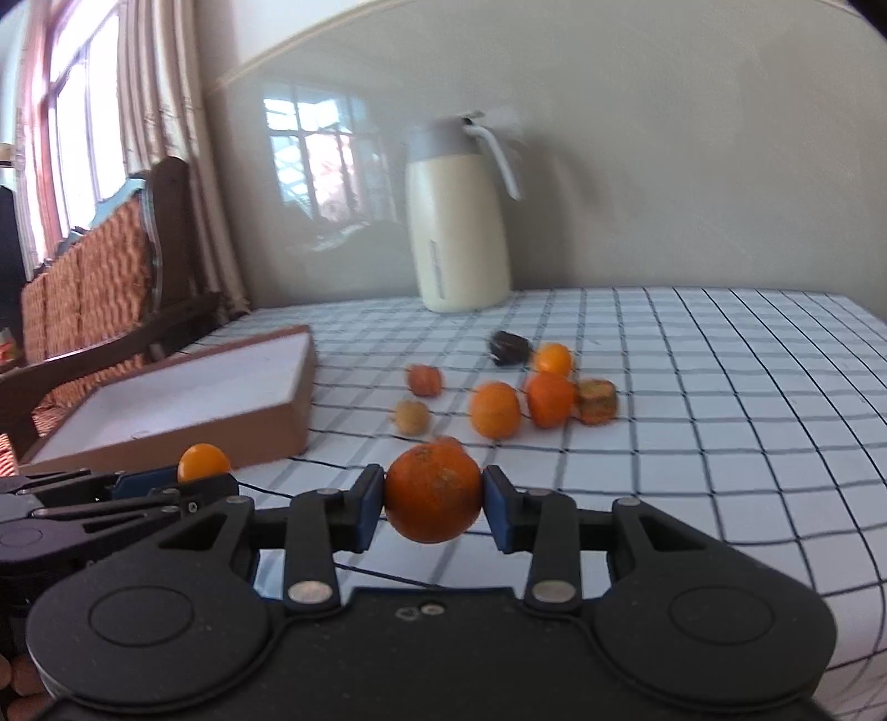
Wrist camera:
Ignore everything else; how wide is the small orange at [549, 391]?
Roughly 34 millimeters
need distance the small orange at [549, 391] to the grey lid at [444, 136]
Roughly 387 millimeters
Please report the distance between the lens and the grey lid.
Roughly 475 millimeters
